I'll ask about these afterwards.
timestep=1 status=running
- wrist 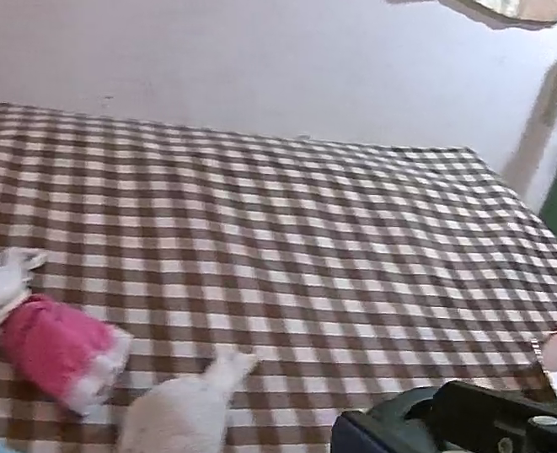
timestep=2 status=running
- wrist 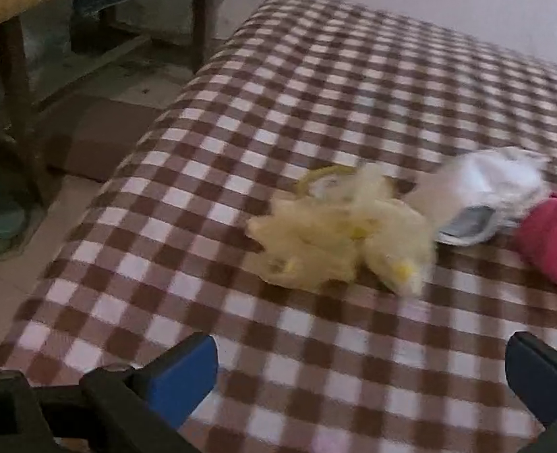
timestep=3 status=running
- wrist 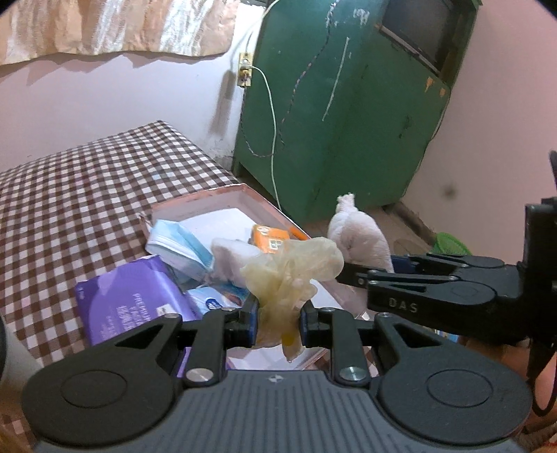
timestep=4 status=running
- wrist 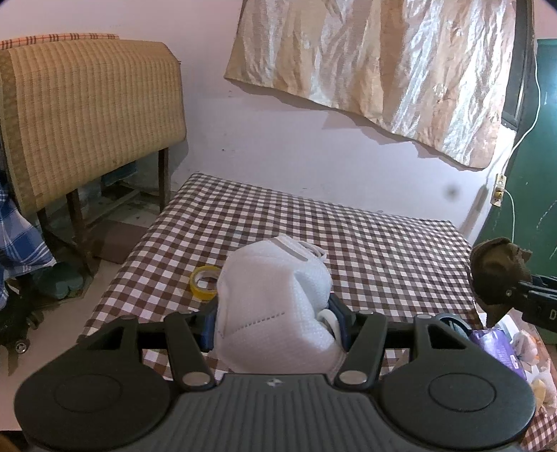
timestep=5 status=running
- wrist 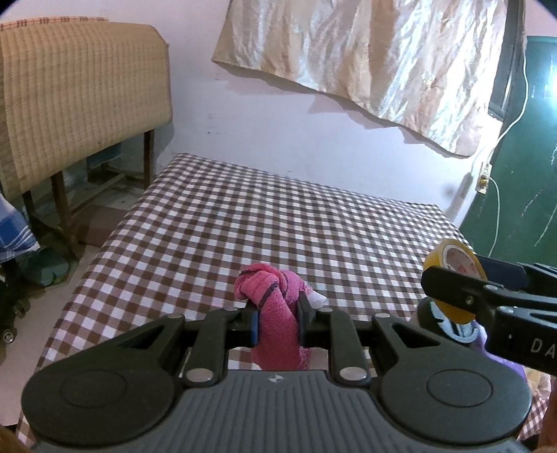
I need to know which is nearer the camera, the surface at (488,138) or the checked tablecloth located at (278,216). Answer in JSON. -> {"estimate": "checked tablecloth located at (278,216)"}
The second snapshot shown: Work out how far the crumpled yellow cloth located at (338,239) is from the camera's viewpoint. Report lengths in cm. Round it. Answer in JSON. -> {"estimate_cm": 26}
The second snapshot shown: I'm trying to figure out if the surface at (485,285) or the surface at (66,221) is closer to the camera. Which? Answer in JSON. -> {"estimate": "surface at (485,285)"}
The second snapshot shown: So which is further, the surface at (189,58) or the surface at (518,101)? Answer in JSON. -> {"estimate": "surface at (189,58)"}
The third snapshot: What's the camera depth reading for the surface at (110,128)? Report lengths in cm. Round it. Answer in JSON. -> {"estimate_cm": 84}
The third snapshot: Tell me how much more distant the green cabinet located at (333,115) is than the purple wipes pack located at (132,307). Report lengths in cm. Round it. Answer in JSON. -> {"estimate_cm": 58}
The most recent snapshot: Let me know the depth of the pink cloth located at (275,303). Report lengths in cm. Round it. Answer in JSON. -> {"estimate_cm": 12}
